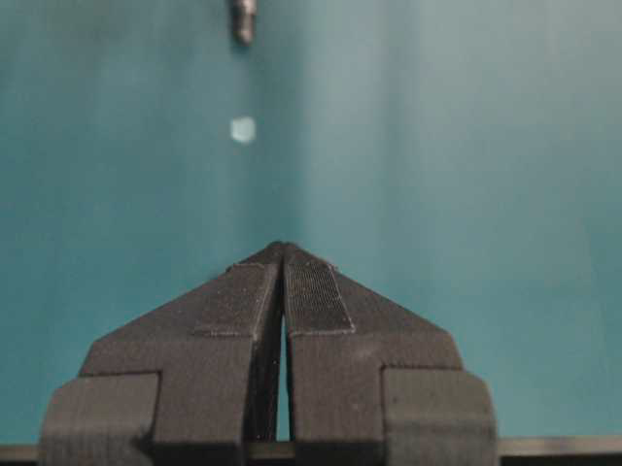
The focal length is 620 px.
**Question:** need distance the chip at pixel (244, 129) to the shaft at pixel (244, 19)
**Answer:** 2.7 inches

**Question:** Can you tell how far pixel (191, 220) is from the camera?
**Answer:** 12.1 inches

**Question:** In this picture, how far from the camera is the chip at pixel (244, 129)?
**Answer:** 12.8 inches

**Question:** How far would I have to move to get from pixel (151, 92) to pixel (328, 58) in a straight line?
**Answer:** 3.9 inches

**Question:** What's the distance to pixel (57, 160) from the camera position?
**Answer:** 12.2 inches

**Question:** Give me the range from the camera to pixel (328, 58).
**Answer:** 13.5 inches

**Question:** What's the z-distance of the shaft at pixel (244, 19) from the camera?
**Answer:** 13.6 inches

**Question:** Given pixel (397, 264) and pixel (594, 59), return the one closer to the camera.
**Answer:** pixel (397, 264)

